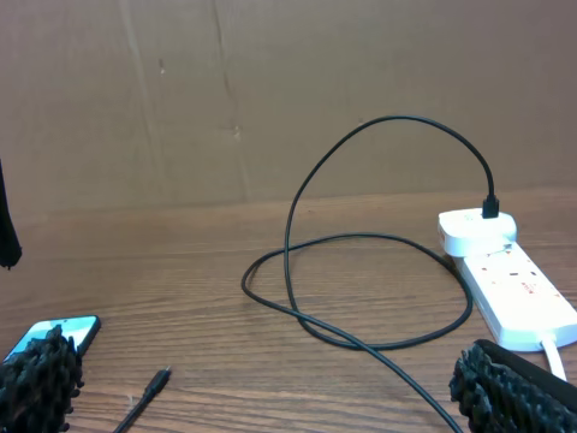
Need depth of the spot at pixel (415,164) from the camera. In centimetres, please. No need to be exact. about 59 cm
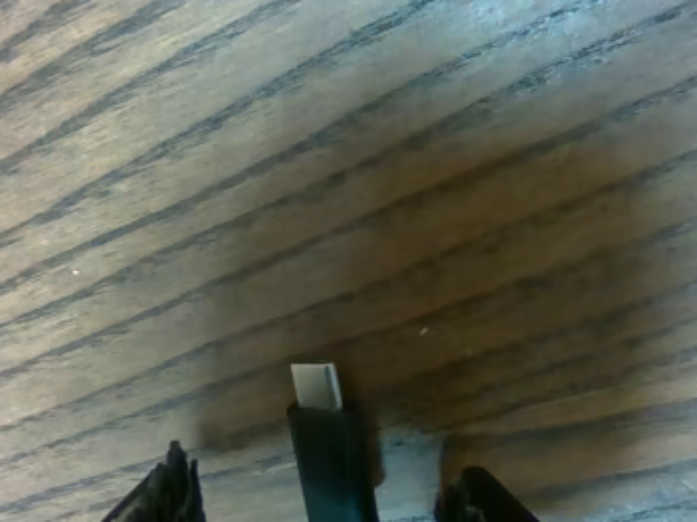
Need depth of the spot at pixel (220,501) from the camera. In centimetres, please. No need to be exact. about 11 cm
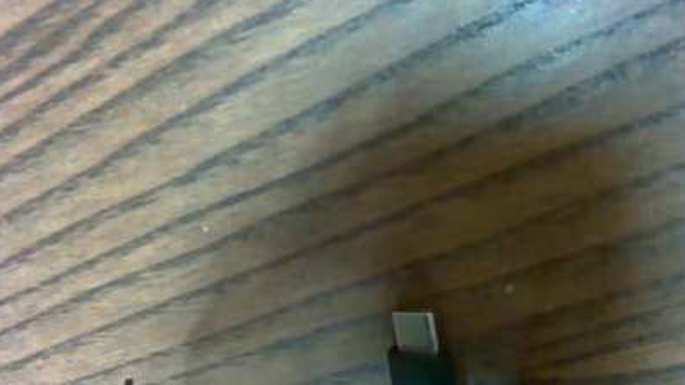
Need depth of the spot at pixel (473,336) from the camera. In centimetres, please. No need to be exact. about 10 cm
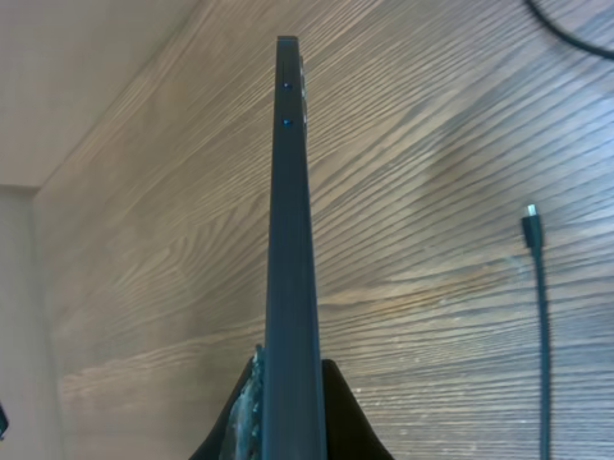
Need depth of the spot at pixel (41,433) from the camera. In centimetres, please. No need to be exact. about 76 cm
